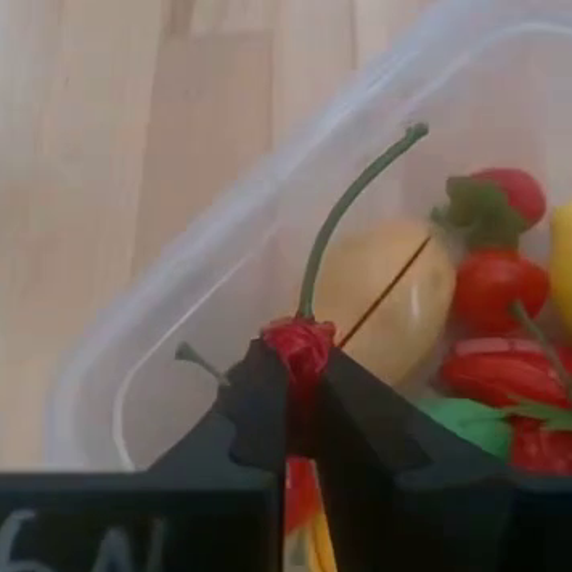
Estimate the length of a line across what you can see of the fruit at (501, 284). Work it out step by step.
Actual span ~ 2.3 cm
Opposite edges: (495, 333), (507, 250)
Span in the image = sqrt((507 - 495)**2 + (333 - 250)**2) = 84 px
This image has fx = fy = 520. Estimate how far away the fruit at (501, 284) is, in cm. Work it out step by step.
Depth = focal length * actual span / span in the image = 520 * 2.3 / 84 = 14.2 cm
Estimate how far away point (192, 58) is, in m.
0.208
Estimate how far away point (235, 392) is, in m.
0.078
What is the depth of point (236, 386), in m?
0.080
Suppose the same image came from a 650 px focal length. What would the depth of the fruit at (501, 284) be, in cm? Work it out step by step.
Depth = focal length * actual span / span in the image = 650 * 2.3 / 84 = 17.8 cm
